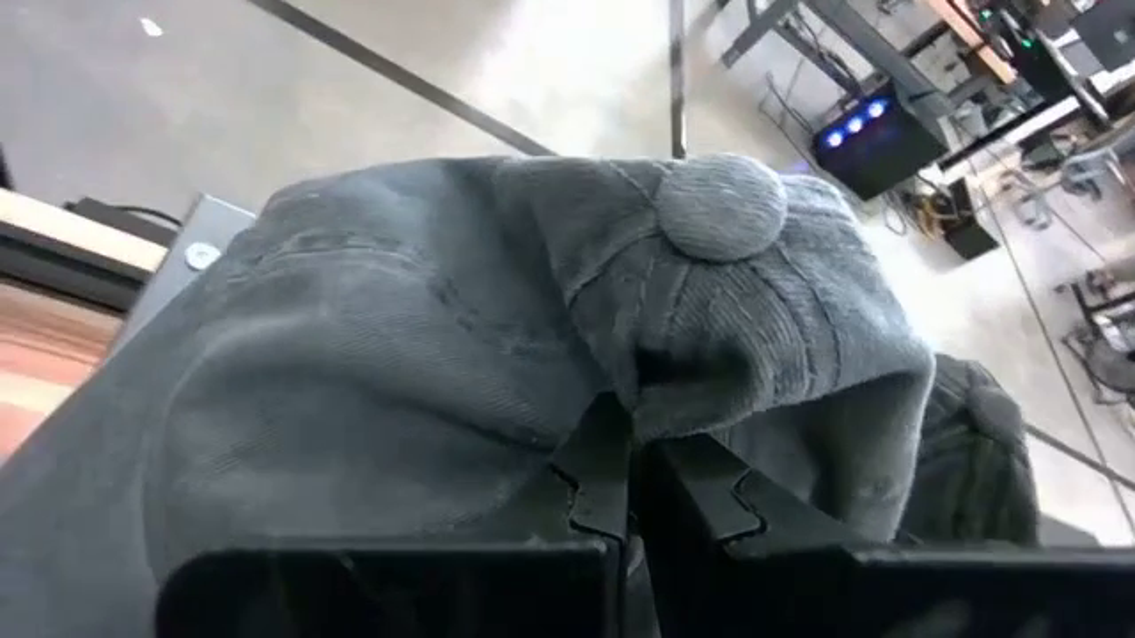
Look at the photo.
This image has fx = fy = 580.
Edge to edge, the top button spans 2 centimeters.
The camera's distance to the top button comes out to 9 centimeters.
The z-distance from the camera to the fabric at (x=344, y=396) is 10 centimeters.
